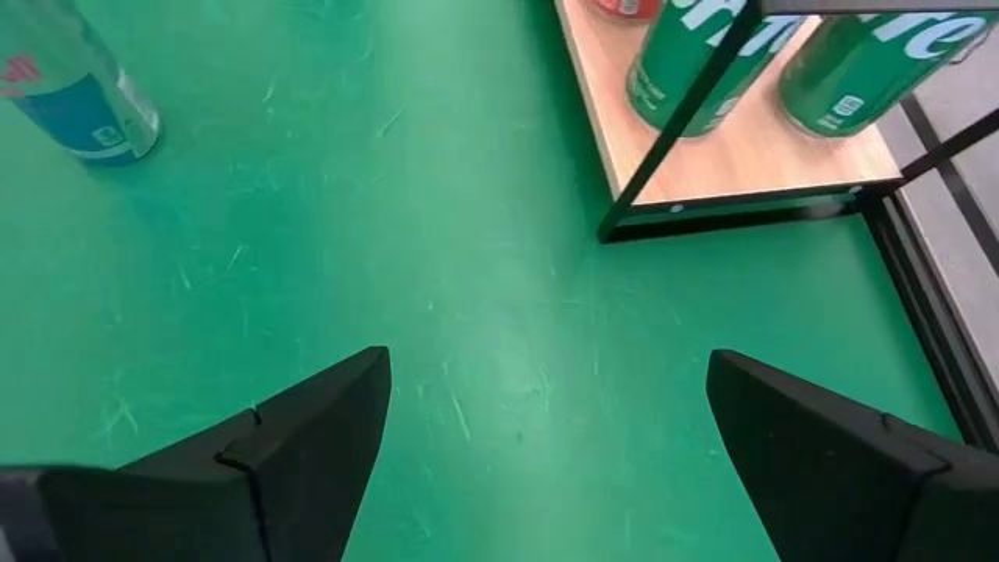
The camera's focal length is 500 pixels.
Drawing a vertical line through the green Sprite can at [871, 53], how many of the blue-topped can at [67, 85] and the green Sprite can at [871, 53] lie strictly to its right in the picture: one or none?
None
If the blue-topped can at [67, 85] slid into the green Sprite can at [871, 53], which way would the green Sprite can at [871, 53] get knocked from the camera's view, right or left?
Right
